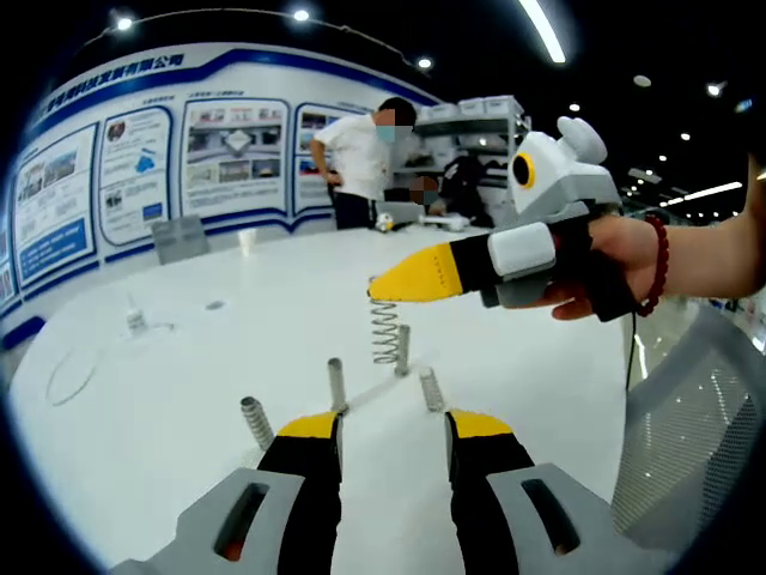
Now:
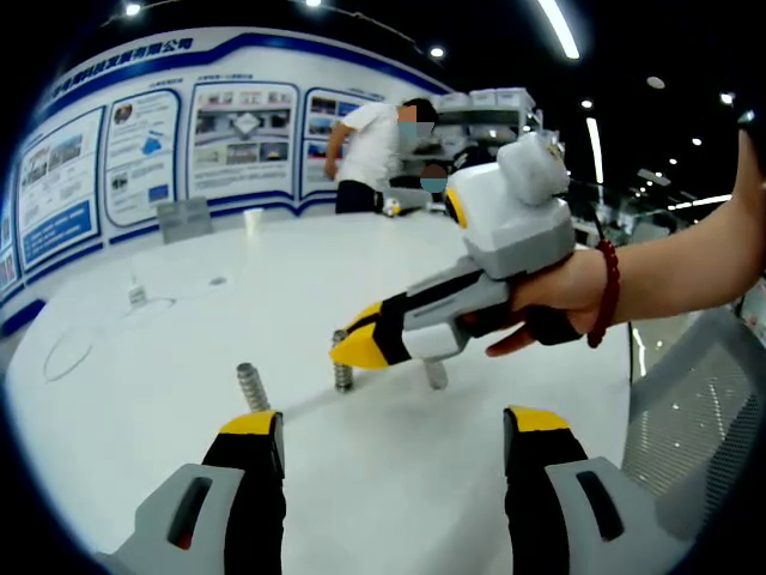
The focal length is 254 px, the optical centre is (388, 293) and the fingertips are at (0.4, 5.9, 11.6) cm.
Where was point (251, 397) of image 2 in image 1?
[256, 429]
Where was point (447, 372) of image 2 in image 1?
[442, 393]
